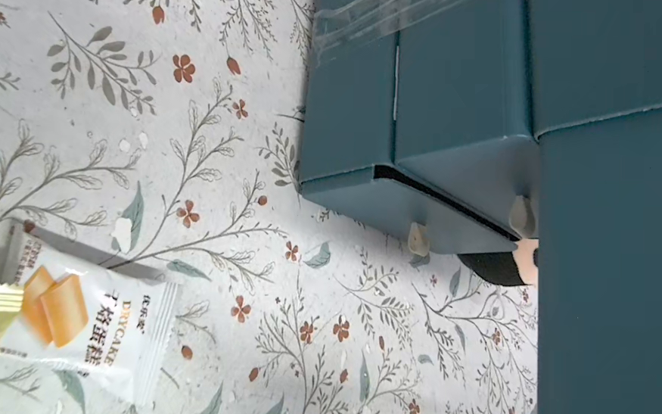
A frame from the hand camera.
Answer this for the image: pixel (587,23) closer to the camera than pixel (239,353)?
Yes

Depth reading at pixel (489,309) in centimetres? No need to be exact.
~52 cm

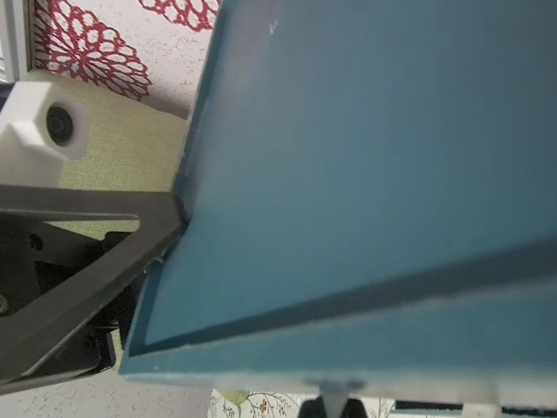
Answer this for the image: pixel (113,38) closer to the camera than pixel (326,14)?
No

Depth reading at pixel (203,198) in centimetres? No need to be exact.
~15 cm

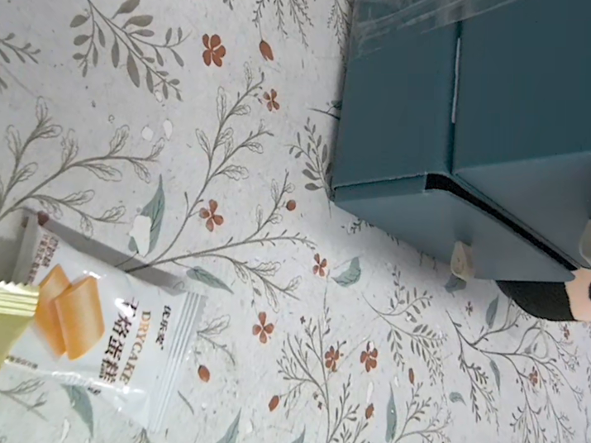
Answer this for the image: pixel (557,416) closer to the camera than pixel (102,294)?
No

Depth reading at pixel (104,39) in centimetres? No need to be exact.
~23 cm

